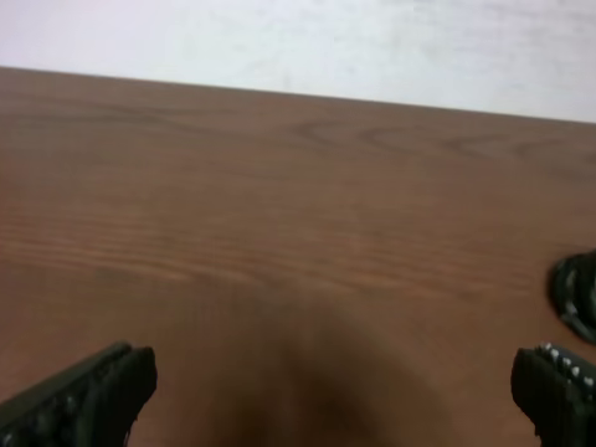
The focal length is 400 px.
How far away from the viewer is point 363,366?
0.288 meters

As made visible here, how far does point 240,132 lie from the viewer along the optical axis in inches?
20.08

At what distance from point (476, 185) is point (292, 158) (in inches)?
8.45

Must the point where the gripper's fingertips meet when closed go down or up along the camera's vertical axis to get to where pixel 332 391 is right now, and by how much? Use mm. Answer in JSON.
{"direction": "down", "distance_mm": 82}

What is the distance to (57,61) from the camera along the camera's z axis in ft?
1.970

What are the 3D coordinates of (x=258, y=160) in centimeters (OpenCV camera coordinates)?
(-4.3, -7.1, 46.7)

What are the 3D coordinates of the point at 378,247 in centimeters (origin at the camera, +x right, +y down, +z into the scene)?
(7.5, 2.3, 37.3)

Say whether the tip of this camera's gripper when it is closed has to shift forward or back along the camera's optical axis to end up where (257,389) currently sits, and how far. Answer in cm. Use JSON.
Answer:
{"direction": "forward", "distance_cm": 18.1}

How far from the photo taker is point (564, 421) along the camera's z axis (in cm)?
7.1

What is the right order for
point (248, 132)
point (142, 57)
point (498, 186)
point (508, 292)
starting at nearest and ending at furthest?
point (508, 292), point (498, 186), point (248, 132), point (142, 57)

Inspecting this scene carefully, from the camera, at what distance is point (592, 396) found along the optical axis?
6.5 cm

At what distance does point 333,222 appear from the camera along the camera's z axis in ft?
1.298

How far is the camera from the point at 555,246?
1.243ft

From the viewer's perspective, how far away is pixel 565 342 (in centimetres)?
30.2

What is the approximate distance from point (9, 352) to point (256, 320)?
168 millimetres

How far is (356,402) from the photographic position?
0.269m

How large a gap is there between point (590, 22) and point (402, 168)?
1.054ft

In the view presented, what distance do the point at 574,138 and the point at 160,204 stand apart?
0.548 m

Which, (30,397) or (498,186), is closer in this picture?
(30,397)

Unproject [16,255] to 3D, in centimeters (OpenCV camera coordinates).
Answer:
(-23.5, 2.7, 36.0)

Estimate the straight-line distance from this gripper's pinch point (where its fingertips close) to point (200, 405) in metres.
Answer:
0.206

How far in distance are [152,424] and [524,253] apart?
13.51 inches

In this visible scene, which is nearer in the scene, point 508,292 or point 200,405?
point 200,405

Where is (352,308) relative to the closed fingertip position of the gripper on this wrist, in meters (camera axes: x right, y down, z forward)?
(0.036, 0.035, 0.229)

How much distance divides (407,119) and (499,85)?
5.70 inches

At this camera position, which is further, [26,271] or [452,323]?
[26,271]

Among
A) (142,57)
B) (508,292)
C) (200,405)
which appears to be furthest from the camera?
(142,57)
